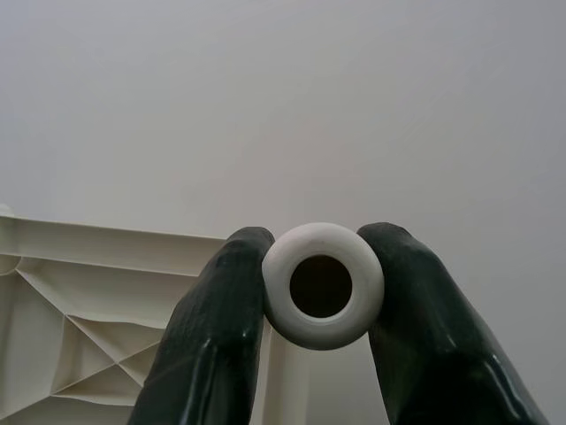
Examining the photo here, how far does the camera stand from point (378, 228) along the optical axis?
0.085 metres

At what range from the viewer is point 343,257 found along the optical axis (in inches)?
2.85

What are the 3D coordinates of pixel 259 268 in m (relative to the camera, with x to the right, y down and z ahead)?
(-0.004, 0.013, 0.073)

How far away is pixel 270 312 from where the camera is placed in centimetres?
7.3

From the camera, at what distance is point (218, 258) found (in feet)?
0.247

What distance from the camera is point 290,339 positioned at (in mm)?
72

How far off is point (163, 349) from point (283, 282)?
2.6 cm

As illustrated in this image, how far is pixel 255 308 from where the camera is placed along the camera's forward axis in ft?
0.208

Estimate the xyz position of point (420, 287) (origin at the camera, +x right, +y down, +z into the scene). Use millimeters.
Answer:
(25, 15, 65)

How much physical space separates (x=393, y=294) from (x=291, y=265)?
0.068ft

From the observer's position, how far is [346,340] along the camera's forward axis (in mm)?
72

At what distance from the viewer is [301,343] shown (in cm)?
7.2

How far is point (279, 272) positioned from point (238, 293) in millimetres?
12

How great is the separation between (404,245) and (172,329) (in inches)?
1.94

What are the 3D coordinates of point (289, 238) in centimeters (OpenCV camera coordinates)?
(0.2, 0.7, 7.5)

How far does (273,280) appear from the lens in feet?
0.241
